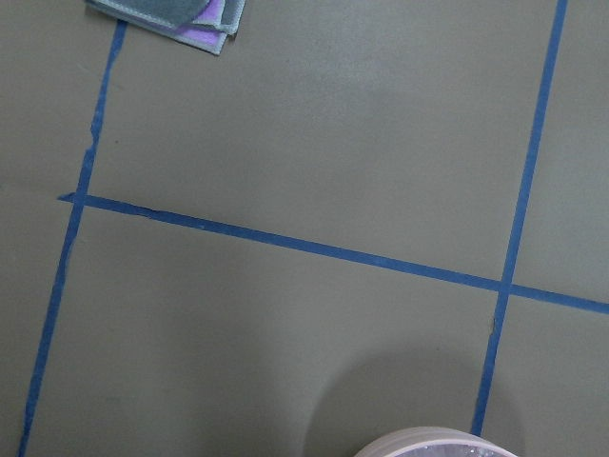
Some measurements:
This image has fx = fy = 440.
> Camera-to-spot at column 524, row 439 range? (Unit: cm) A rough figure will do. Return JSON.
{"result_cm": 41}
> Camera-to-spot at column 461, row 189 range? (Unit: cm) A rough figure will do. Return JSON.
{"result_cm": 42}
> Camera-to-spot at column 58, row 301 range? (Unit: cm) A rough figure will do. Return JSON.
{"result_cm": 40}
